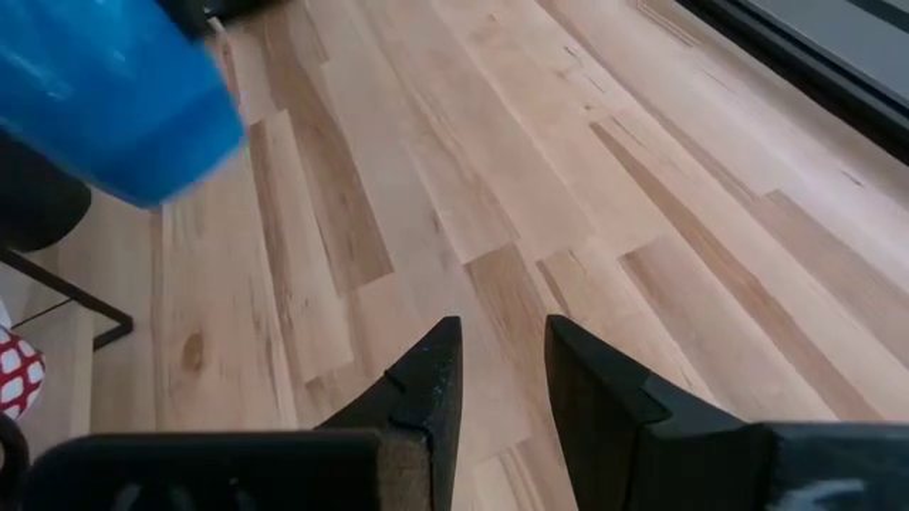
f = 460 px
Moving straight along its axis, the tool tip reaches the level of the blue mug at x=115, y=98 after 8.3 cm.
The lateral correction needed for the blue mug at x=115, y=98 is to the left.
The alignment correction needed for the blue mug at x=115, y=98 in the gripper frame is 13.9 cm to the left and 5.1 cm up.
